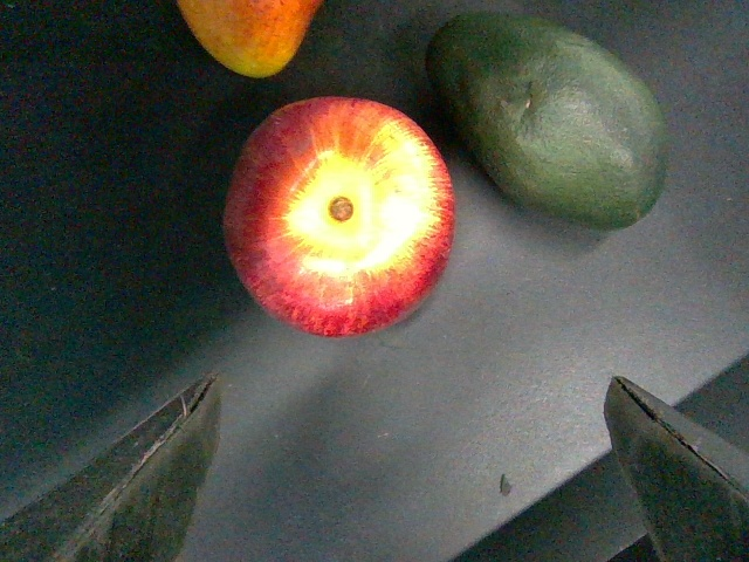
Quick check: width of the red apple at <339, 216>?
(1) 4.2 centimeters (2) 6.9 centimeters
(2)
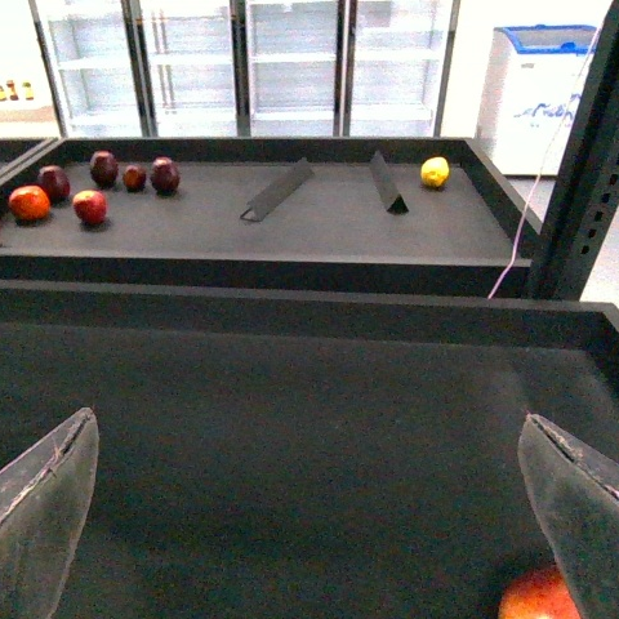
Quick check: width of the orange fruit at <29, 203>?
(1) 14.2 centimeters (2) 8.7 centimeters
(2)
